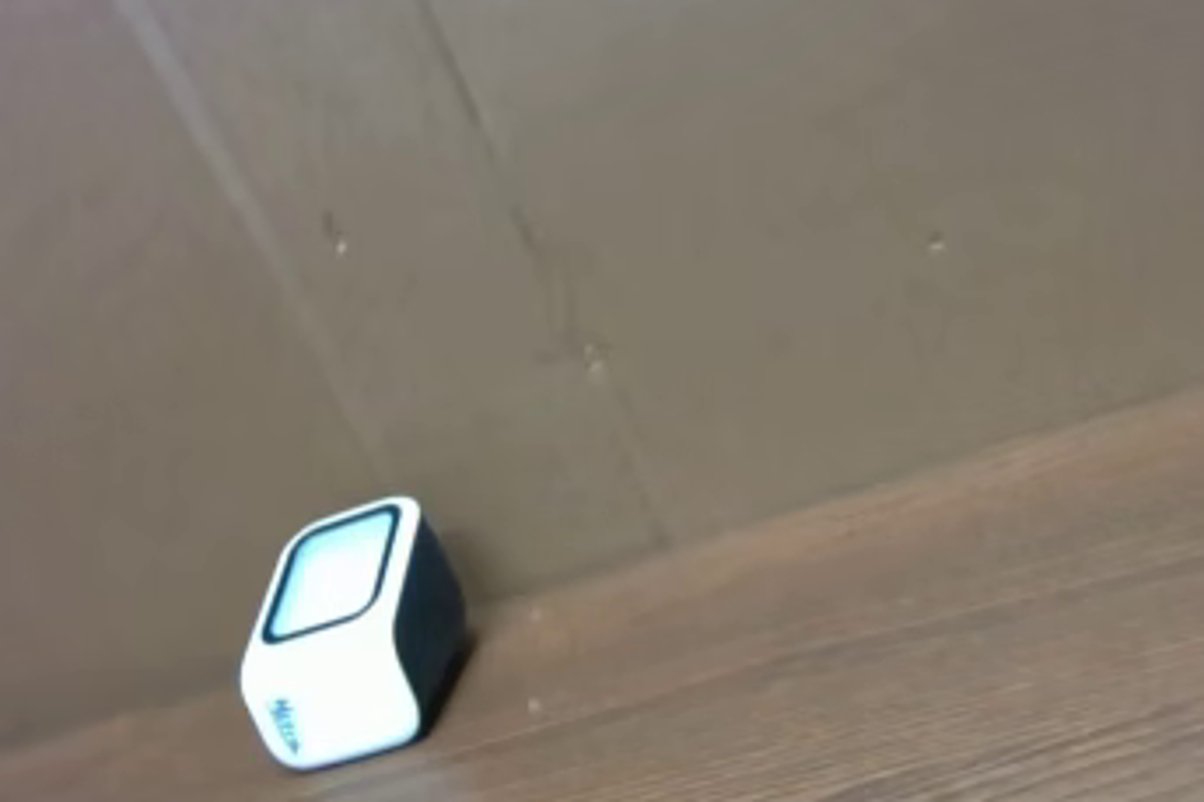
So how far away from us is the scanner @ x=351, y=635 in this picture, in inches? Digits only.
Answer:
21.9
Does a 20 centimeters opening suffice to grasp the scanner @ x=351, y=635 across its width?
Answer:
Yes
